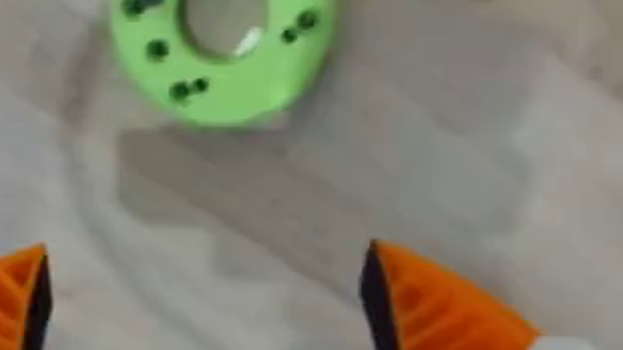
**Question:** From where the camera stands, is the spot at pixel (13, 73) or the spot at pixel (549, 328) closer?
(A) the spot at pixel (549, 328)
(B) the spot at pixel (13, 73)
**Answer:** B

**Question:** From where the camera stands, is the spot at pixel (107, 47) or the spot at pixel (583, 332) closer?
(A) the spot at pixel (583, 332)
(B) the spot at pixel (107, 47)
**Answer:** B

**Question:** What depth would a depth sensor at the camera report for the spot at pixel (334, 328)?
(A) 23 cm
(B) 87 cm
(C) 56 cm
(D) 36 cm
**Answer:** D

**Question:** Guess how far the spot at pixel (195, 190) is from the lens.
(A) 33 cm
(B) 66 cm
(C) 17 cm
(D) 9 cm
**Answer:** A

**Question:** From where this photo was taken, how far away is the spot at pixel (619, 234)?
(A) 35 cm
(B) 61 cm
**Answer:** A

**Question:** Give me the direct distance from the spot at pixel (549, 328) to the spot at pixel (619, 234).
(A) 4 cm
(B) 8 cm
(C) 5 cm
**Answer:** C

